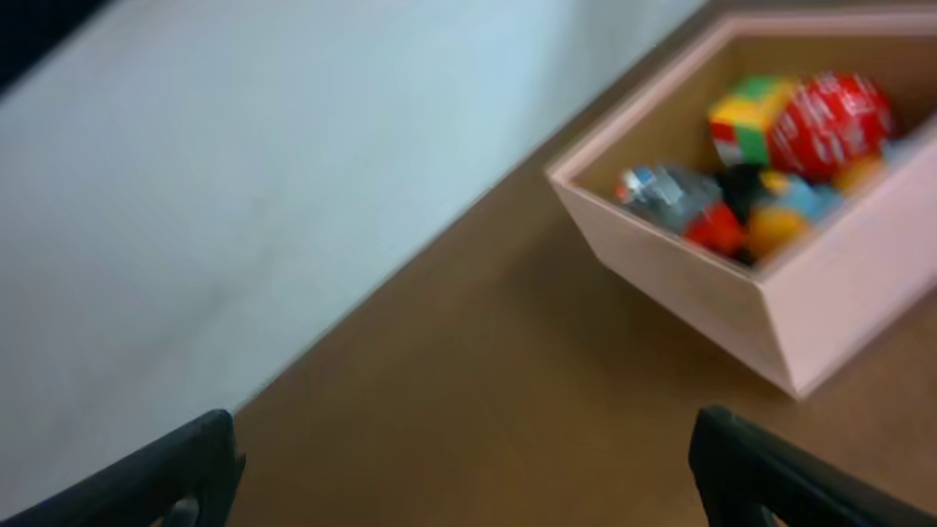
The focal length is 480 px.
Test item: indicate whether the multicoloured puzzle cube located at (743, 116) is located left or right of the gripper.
Right

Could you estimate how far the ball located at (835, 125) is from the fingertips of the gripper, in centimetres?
Approximately 32.5 centimetres

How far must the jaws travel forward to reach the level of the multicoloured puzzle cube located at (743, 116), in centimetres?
Approximately 30.1 centimetres

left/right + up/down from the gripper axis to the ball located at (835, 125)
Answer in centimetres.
Right by 22.7 centimetres; up by 2.2 centimetres

